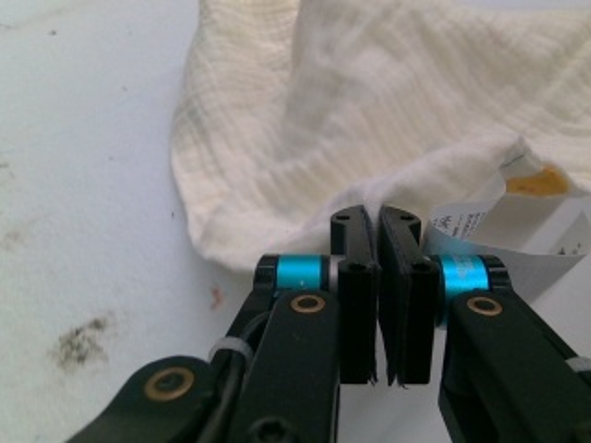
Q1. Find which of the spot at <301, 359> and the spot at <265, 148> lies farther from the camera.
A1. spot at <265, 148>

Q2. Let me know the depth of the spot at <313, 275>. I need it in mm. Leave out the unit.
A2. 86

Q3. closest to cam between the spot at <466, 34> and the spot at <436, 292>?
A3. spot at <436, 292>

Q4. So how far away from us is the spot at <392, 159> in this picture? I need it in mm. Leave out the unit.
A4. 183

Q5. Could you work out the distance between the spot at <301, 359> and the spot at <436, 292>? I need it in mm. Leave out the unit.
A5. 32

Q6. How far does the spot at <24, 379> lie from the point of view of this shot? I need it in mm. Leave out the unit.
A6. 166

